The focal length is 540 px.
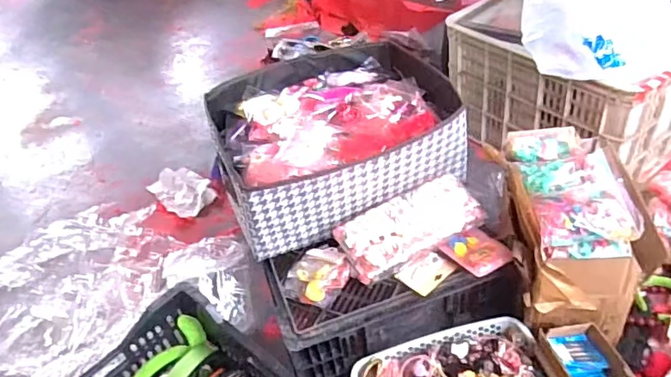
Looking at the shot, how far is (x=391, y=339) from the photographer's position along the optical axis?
87.0cm

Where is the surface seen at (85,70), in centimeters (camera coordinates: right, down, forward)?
(-95.3, -44.9, 206.8)

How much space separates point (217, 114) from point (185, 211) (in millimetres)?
420

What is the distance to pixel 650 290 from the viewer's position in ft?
3.340

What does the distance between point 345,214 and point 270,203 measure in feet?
0.454

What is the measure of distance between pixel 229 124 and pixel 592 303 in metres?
0.683

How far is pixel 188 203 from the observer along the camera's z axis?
1.356m

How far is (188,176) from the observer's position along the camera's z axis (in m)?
1.428

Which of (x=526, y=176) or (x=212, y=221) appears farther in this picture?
(x=212, y=221)

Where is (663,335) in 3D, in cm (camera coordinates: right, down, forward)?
(54.6, 24.4, 87.7)

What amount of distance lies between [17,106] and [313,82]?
1329 millimetres

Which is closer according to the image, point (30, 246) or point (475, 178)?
point (30, 246)

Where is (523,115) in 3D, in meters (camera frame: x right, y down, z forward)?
(0.438, -0.170, 1.238)

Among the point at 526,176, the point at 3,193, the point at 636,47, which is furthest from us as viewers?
the point at 3,193

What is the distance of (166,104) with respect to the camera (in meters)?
1.764

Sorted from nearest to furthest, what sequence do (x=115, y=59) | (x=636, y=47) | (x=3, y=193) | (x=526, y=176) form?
(x=526, y=176) < (x=636, y=47) < (x=3, y=193) < (x=115, y=59)

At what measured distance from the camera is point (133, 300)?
3.259 ft

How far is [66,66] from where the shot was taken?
211.7 cm

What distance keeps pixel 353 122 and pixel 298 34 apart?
3.949ft

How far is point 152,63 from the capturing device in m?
2.072

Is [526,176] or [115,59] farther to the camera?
[115,59]

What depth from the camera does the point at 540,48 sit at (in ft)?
3.370

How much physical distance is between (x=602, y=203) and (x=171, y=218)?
36.55 inches
